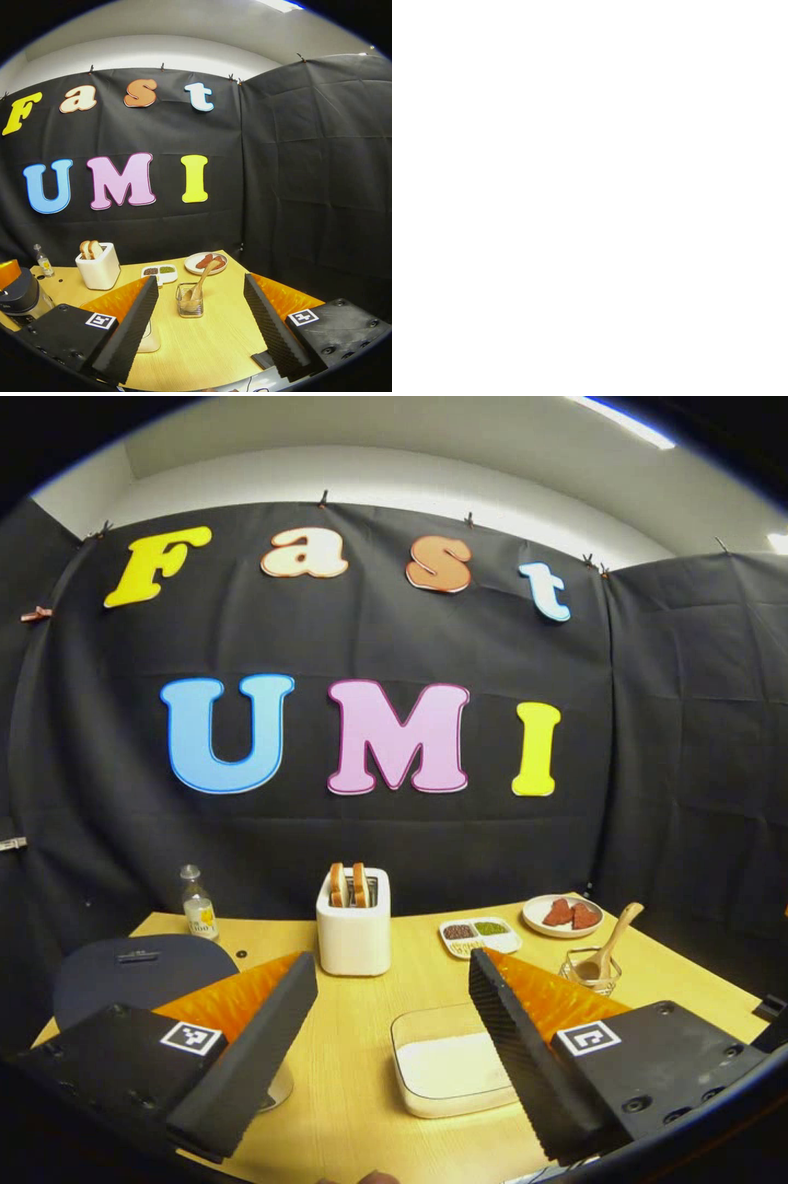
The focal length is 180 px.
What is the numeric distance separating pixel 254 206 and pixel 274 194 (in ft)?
0.559

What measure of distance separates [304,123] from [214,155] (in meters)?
0.587

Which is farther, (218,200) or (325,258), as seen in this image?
(218,200)

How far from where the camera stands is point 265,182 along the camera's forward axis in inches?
39.64

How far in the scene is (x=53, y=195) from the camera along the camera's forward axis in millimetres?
688

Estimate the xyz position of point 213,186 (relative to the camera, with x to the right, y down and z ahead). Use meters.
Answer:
(0.107, -0.062, 1.045)

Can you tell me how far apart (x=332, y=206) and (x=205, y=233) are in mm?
745

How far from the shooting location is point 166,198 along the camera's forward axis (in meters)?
0.935

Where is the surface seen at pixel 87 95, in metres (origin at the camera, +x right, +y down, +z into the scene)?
(-0.651, -0.686, 0.707)

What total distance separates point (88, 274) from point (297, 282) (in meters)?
1.076

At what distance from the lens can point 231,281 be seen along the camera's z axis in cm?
57.6

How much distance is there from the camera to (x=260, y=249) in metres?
1.044

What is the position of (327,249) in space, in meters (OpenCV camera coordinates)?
(0.665, 0.301, 0.658)

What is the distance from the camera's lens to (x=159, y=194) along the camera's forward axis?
921mm

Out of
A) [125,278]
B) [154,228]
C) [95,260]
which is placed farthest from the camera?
[154,228]

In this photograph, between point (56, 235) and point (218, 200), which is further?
point (218, 200)

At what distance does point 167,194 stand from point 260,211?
1.948 ft

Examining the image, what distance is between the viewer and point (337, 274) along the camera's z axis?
0.573 meters

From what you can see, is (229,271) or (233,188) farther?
(233,188)

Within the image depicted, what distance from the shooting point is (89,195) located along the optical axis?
77.5 centimetres

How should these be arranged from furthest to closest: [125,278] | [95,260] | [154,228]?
[154,228] > [125,278] > [95,260]

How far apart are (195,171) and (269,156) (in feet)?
1.507

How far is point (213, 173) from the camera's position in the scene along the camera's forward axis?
1.041 m
